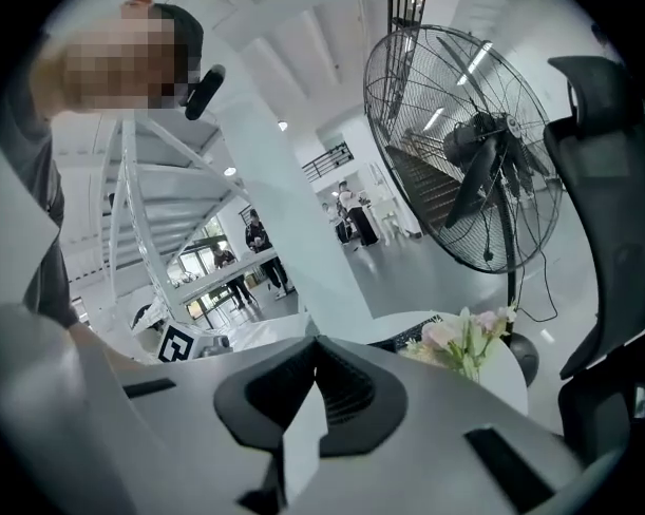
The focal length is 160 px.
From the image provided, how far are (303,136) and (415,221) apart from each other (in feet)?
19.01

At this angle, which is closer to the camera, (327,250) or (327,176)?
(327,250)

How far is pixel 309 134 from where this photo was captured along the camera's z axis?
5.41 m

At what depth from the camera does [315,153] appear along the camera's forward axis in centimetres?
568.9

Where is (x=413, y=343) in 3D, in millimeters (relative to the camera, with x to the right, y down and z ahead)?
(192, 181, 285)

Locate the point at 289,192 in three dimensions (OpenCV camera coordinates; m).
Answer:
(-0.132, -0.262, 0.607)

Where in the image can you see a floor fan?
(467, 150)

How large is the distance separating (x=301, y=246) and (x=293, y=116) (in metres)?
7.16

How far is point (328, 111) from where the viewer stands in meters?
4.89

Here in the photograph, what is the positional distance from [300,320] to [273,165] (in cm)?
78.2

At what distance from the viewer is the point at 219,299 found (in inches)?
138.29

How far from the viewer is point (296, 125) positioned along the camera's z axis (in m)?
5.24

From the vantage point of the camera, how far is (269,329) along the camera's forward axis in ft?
2.99

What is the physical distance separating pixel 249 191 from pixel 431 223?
2.220 ft

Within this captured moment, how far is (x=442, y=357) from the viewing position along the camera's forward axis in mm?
223

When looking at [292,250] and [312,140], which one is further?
[312,140]

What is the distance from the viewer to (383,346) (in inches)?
10.14

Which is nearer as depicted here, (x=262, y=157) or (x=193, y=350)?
(x=193, y=350)
